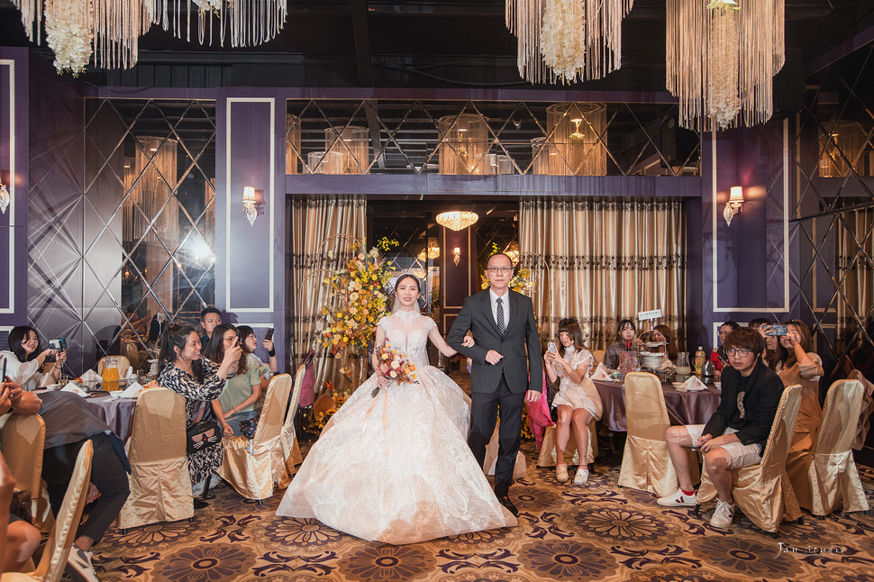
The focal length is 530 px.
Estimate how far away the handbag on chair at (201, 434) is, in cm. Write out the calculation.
Endpoints: (186, 436), (221, 436)
Real size ≈ 24.0 cm
Size in the image = 221 − 186 = 35 px
Distance from the camera = focal length × real size / size in the image = 530 × 24.0 / 35 = 363.4 cm
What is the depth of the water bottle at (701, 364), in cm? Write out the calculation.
Endpoints: (702, 346), (698, 377)
Real size ≈ 27.2 cm
Size in the image = √((702 − 698)² + (377 − 346)²) = 31 px
Distance from the camera = focal length × real size / size in the image = 530 × 27.2 / 31 = 465.0 cm
